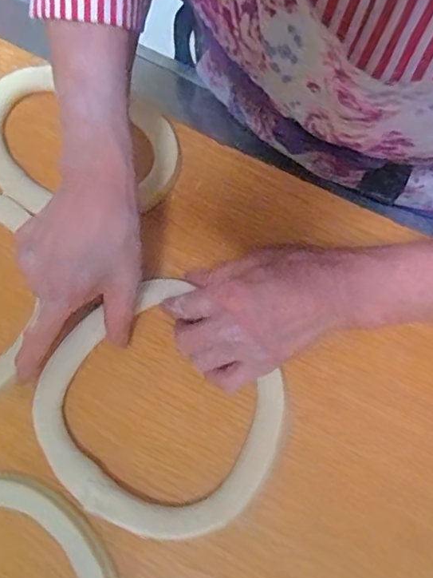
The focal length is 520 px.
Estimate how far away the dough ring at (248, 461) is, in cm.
37.1
